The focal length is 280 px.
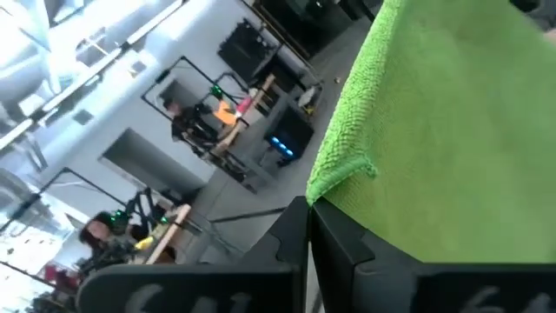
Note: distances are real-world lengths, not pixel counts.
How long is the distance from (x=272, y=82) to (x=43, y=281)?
3.75 metres

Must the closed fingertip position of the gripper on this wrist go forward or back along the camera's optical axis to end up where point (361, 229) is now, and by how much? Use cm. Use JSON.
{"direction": "back", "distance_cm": 3.5}

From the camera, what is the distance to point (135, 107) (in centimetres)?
445.8

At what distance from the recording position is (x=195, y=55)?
14.650ft

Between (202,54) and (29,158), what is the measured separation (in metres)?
2.85

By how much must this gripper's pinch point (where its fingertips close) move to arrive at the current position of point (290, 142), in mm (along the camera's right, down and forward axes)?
(115, -234, 3403)

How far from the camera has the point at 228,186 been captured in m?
4.88

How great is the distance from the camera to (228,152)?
3845 millimetres

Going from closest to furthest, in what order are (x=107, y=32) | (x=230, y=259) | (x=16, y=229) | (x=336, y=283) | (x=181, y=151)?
1. (x=336, y=283)
2. (x=230, y=259)
3. (x=16, y=229)
4. (x=107, y=32)
5. (x=181, y=151)

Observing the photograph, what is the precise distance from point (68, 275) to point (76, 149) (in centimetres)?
176.8

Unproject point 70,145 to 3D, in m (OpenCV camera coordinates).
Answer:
(-3.093, -0.203, 4.105)

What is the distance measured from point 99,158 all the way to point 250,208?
2.56 m

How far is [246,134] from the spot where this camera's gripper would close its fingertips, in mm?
3755

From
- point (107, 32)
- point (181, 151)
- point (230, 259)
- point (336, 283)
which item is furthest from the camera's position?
point (181, 151)

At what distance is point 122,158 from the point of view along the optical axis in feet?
14.73

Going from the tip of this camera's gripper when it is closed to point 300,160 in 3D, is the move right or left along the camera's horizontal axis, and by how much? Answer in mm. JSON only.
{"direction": "right", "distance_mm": 232}

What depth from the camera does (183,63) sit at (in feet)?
14.37

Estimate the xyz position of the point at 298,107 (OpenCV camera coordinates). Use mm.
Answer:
(233, -676, 3667)

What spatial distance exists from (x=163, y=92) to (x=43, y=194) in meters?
2.17

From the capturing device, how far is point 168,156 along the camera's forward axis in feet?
15.57

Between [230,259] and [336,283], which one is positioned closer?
[336,283]

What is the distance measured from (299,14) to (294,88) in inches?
45.54

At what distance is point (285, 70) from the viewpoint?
3.90 m

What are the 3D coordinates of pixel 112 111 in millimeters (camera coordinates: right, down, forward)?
(-2600, -738, 4320)

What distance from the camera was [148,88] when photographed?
14.513 feet

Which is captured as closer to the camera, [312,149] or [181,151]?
[312,149]

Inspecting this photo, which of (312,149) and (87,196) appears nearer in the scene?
(312,149)
